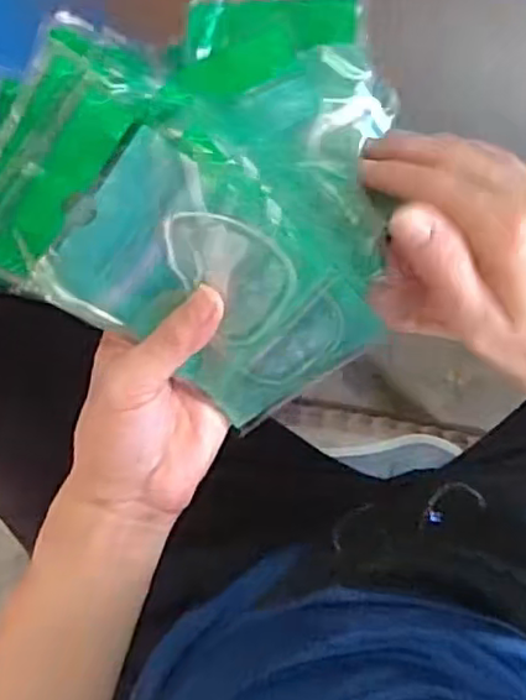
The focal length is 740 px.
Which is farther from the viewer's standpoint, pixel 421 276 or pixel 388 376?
pixel 388 376

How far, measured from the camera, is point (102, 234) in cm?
34.6

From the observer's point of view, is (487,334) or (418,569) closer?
(487,334)

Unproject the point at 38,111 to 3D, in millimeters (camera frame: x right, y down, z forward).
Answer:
(-97, -104, 324)

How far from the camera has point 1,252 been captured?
0.357 metres

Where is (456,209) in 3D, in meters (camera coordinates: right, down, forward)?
(0.084, -0.062, 0.315)

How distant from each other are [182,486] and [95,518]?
44 millimetres

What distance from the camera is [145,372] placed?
356 mm

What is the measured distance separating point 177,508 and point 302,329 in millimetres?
119

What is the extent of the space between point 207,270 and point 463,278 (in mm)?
119

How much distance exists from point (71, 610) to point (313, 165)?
248mm

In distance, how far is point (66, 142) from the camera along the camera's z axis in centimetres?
32.1

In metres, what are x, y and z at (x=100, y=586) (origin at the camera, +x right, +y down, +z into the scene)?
(-0.079, 0.115, 0.391)

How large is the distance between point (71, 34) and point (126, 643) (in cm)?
30.6

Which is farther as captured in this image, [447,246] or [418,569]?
[418,569]

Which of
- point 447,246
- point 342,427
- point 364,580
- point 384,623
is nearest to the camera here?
point 447,246

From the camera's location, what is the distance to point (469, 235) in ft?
1.016

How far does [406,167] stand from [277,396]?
0.432 feet

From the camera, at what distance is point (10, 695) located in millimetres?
390

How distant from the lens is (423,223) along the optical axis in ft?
0.990

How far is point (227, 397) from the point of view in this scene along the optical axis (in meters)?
0.387

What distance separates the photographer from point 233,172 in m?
0.322

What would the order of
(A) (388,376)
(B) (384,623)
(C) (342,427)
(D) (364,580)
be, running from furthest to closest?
(A) (388,376) → (C) (342,427) → (D) (364,580) → (B) (384,623)
